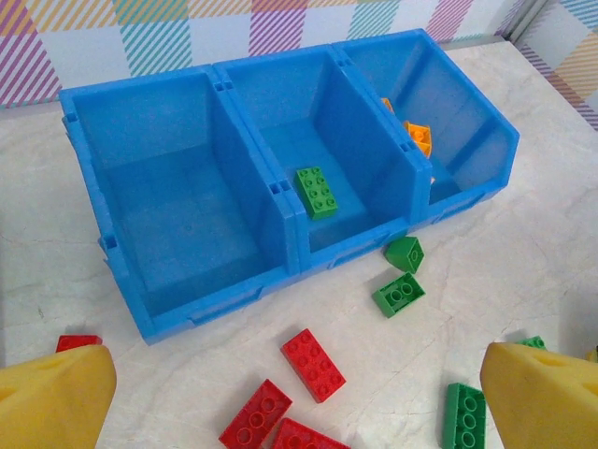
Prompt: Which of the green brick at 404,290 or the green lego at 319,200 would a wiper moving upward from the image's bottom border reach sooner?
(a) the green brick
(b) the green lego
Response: a

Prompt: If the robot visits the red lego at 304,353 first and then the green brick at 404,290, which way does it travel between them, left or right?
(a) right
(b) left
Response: a

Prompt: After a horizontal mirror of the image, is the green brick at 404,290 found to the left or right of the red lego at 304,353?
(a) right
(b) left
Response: b

